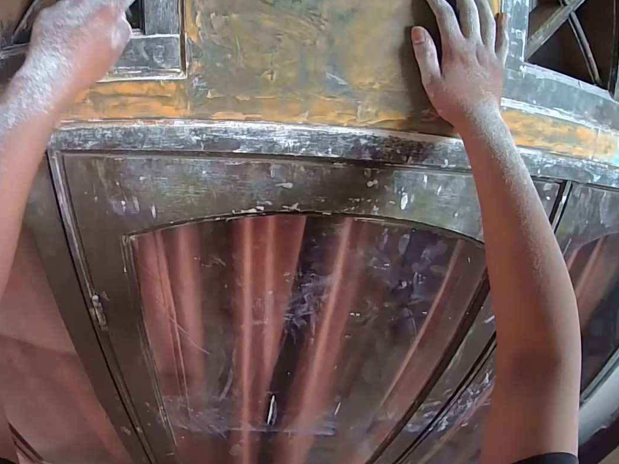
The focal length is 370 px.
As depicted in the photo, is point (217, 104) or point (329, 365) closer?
point (217, 104)

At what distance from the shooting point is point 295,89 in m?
0.367

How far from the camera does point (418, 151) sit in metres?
0.418

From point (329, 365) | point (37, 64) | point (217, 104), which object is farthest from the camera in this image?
point (329, 365)

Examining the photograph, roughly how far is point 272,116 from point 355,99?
9.5 centimetres

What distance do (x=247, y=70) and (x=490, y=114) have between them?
26.4 cm

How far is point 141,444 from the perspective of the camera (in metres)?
0.840

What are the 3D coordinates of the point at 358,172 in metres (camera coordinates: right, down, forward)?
(0.061, -0.071, 0.441)

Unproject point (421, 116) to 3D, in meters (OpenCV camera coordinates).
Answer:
(0.134, -0.126, 0.392)

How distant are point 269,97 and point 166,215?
0.682 feet

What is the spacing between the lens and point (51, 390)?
1098 millimetres

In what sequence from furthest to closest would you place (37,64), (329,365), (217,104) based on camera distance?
(329,365) → (217,104) → (37,64)

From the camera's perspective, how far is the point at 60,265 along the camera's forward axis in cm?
48.4

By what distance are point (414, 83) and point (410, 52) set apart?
3.5cm

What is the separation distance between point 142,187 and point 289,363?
64.4 cm

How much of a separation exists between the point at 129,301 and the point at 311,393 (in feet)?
2.121

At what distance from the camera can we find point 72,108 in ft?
1.131

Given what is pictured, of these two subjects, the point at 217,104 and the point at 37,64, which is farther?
the point at 217,104

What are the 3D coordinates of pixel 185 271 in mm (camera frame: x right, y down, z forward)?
(-278, 93, 794)

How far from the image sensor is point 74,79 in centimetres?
23.9

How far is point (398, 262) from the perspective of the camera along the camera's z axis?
1.762 feet

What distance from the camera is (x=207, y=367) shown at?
1.012 metres
